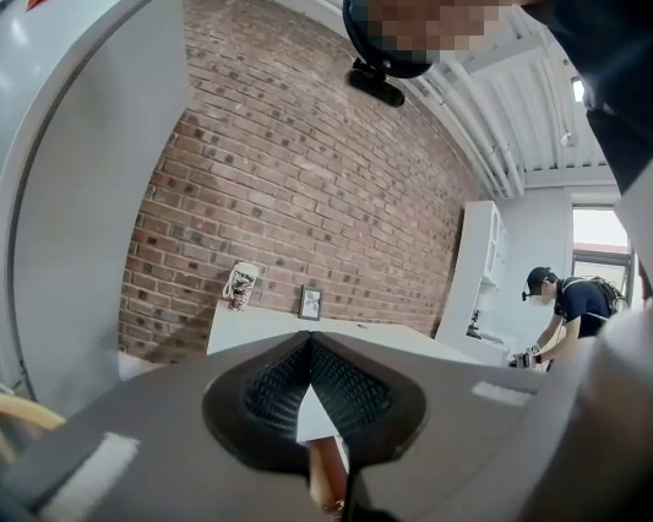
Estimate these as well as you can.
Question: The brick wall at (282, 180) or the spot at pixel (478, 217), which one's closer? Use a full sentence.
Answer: Between the spot at pixel (478, 217) and the brick wall at (282, 180), the one that comes first in depth is the brick wall at (282, 180).

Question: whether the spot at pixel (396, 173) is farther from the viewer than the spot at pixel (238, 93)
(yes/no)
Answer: Yes.

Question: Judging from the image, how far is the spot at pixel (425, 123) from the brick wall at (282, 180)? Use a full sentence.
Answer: As the crow flies, the spot at pixel (425, 123) to the brick wall at (282, 180) is 129.5 cm.

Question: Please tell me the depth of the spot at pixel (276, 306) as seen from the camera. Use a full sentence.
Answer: Seen from the camera, the spot at pixel (276, 306) lies at a depth of 79.5 cm.

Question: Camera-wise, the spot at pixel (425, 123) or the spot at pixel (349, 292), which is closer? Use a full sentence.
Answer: Comparing the spot at pixel (425, 123) and the spot at pixel (349, 292), the smaller distance from the camera belongs to the spot at pixel (349, 292).

